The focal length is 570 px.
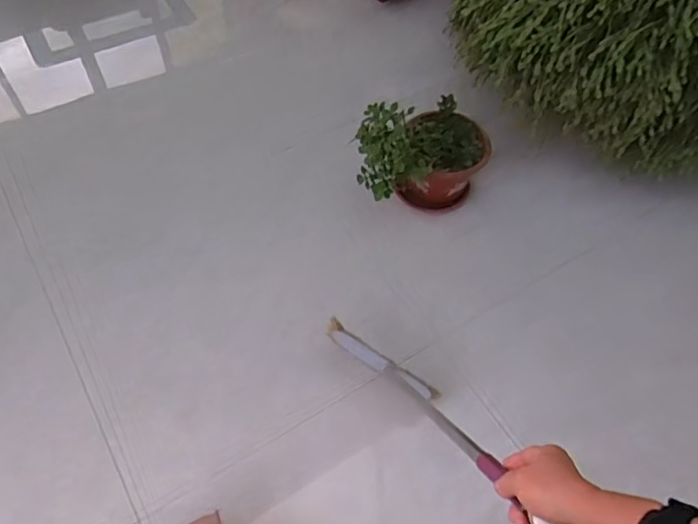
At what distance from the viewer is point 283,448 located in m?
1.27

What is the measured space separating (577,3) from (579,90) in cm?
21.8

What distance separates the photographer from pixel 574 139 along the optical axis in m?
1.67

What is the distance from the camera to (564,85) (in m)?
1.51

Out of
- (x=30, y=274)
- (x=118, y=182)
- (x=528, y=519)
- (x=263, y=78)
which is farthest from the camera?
(x=263, y=78)

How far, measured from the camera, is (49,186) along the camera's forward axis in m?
1.73

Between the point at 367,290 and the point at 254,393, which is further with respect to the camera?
the point at 367,290

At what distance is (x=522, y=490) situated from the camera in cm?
49.9

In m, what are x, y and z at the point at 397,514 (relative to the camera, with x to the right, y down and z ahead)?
(0.104, 0.543, 1.217)

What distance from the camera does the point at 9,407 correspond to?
4.430 feet

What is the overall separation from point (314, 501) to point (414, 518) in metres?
0.22

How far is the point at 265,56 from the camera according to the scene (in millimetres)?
2507

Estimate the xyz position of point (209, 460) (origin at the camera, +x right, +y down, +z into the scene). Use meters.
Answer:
(-0.314, 0.447, 1.278)

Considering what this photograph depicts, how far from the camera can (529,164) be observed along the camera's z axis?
1.75 m

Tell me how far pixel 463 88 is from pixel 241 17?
1179 mm

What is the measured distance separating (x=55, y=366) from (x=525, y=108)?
56.59 inches

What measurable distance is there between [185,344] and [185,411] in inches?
6.89

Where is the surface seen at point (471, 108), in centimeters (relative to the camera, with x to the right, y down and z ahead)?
(39.0, -48.8, 181.0)

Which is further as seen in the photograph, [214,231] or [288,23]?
[288,23]

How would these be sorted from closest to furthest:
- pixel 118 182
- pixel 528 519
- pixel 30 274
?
pixel 528 519
pixel 30 274
pixel 118 182

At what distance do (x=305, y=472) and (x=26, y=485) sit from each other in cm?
61.6

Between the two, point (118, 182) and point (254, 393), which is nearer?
point (254, 393)

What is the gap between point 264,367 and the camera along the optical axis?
1.39m
